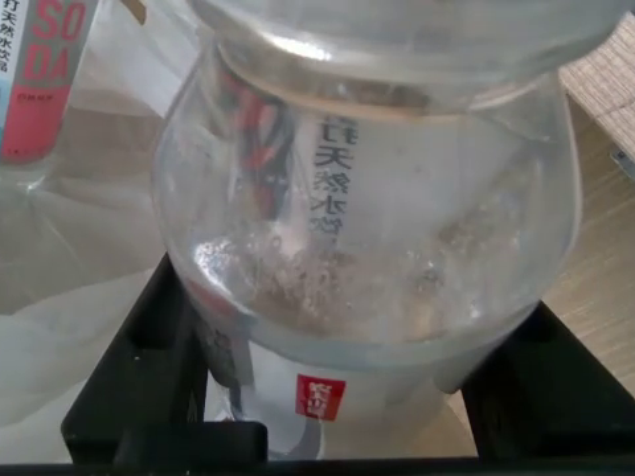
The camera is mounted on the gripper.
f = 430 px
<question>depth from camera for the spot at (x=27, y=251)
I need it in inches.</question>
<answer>8.8 in</answer>
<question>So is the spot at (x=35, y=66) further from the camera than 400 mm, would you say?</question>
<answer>no</answer>
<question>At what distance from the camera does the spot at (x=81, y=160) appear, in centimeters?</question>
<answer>27.9 cm</answer>
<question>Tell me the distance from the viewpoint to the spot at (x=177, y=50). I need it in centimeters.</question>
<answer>23.1 cm</answer>
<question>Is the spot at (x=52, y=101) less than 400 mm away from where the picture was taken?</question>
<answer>yes</answer>
